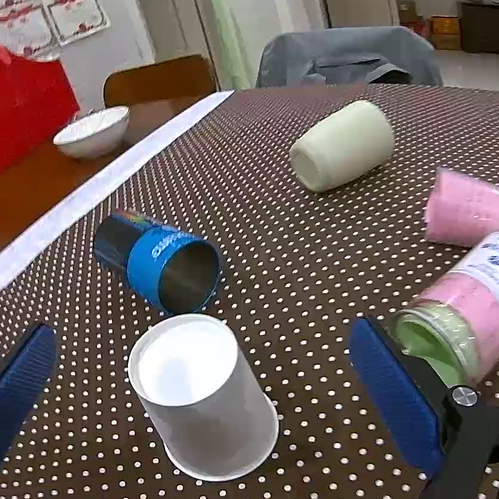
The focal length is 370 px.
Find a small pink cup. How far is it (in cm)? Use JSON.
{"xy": [467, 209], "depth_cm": 23.3}
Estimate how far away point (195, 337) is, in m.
0.165
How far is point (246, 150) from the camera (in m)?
0.522
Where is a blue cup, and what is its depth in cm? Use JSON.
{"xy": [162, 262], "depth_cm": 26.2}
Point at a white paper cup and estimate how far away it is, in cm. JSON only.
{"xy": [192, 378], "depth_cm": 14.6}
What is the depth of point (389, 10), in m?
2.792
